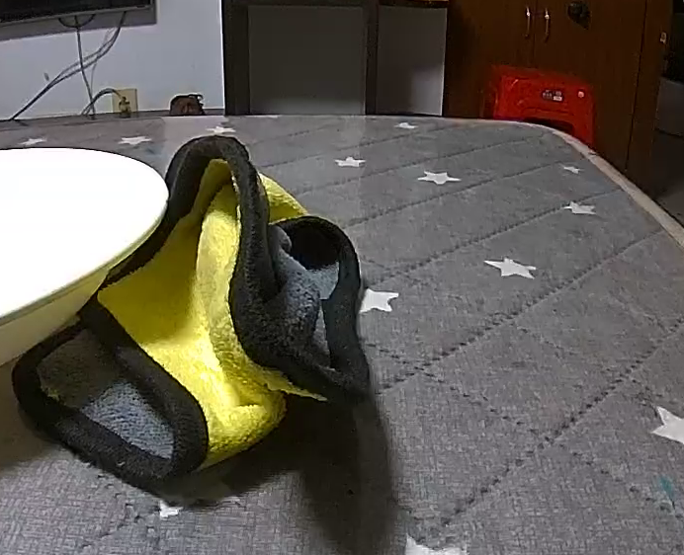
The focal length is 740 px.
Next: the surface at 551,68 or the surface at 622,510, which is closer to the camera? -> the surface at 622,510
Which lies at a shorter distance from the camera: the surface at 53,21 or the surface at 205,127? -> the surface at 205,127
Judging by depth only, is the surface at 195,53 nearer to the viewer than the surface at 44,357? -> no
